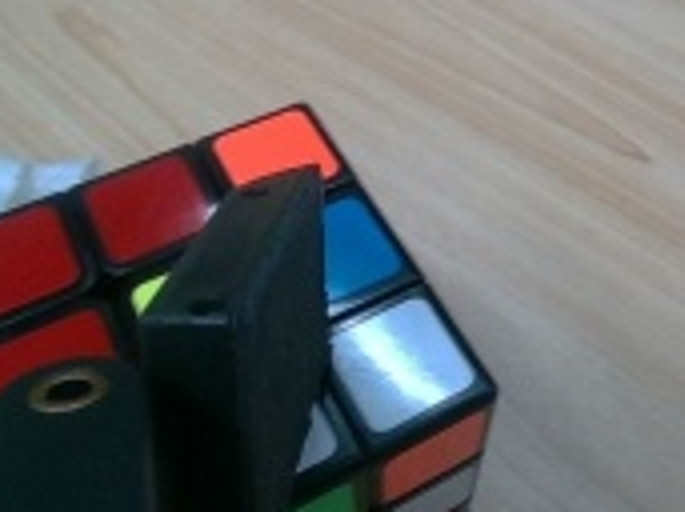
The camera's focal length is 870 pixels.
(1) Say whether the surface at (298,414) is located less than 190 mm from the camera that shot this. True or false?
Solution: true
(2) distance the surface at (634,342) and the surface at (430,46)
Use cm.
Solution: about 9.4 cm
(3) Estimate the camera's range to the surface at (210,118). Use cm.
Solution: about 20.9 cm
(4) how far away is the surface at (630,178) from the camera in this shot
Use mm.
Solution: about 194 mm
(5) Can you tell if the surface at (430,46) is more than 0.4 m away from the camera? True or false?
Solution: false
